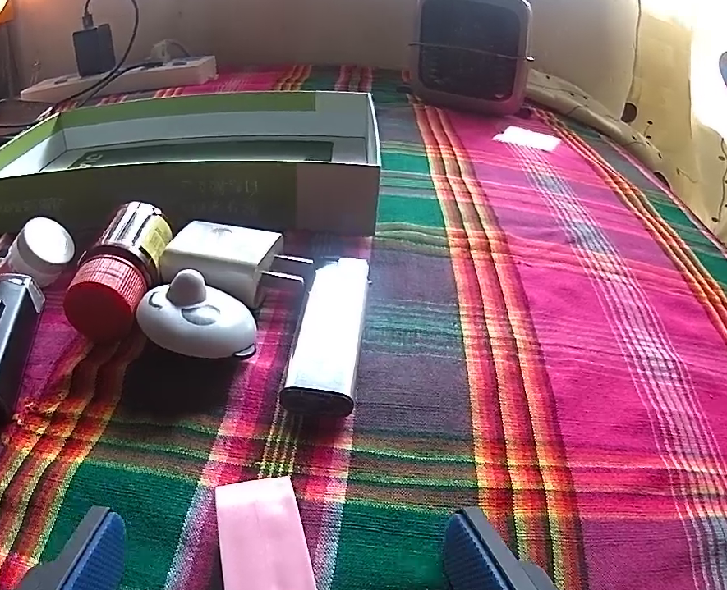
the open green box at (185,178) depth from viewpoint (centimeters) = 22
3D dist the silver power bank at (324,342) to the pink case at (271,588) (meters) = 0.09
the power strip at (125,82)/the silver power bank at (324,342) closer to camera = silver power bank
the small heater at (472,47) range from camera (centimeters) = 45
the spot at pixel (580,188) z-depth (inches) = 13
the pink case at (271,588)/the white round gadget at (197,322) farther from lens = white round gadget
